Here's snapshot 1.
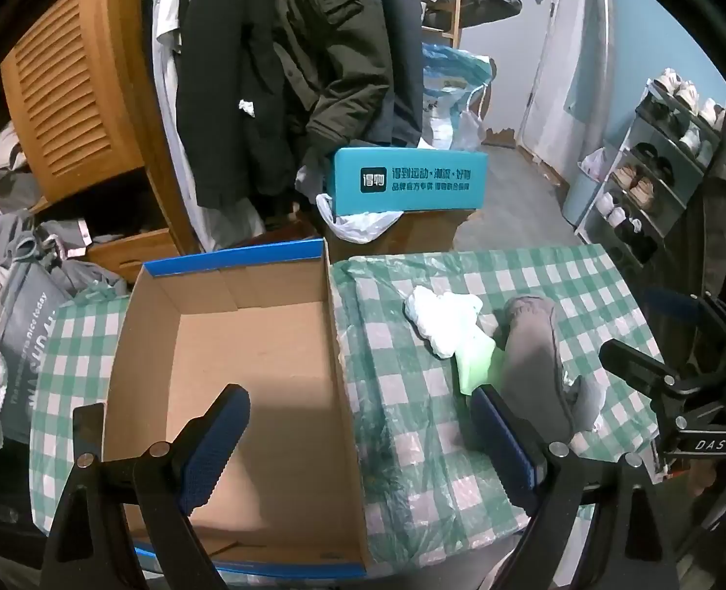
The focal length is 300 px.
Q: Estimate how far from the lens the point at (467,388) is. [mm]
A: 321mm
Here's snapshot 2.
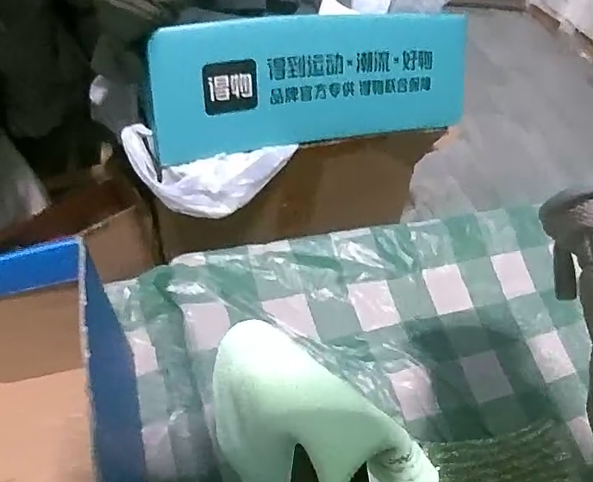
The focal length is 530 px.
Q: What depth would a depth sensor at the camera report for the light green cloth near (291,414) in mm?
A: 123mm
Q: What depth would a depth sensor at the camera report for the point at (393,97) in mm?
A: 554mm
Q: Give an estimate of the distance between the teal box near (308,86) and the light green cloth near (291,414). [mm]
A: 439mm
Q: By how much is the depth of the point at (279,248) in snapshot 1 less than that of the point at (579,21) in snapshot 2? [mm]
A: 1248mm
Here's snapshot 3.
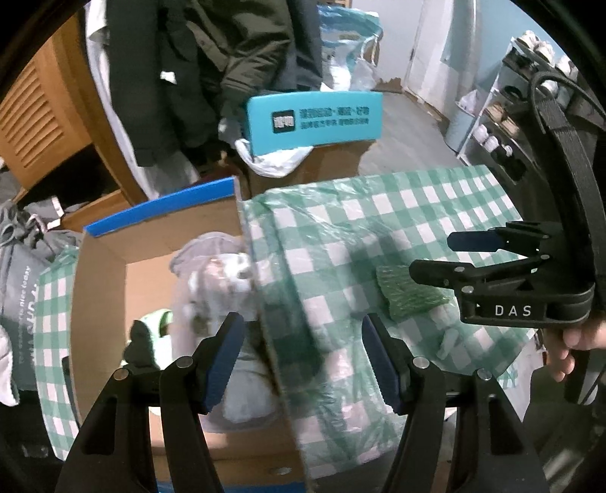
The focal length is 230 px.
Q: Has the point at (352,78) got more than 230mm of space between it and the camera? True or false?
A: true
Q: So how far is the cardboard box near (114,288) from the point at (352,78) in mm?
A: 668mm
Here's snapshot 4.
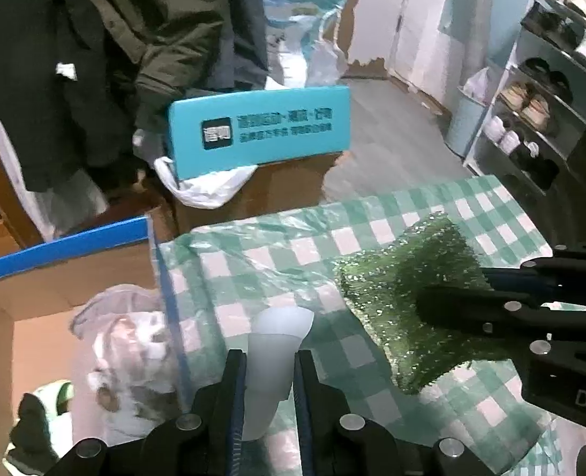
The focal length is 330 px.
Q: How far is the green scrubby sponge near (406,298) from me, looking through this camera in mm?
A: 135mm
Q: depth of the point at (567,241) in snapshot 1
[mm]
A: 1130mm
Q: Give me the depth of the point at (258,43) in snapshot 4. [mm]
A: 478mm
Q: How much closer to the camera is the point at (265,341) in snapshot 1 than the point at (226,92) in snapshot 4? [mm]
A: 184mm
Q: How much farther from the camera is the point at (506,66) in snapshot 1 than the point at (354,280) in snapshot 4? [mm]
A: 1052mm
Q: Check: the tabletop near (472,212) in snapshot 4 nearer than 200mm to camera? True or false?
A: false
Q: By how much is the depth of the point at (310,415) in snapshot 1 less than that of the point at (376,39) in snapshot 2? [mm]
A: 209mm
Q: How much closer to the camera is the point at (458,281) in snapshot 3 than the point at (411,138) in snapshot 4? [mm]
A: 1252mm
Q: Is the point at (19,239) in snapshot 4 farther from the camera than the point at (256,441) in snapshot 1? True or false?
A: true
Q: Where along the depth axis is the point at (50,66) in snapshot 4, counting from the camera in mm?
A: 365mm
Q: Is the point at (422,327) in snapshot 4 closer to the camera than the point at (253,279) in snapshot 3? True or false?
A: true
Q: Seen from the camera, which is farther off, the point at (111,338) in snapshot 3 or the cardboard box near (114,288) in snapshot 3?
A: the cardboard box near (114,288) in snapshot 3
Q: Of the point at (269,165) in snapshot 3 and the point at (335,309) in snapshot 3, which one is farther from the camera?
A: the point at (269,165) in snapshot 3
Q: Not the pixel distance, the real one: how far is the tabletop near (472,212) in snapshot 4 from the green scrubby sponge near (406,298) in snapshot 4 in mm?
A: 450mm
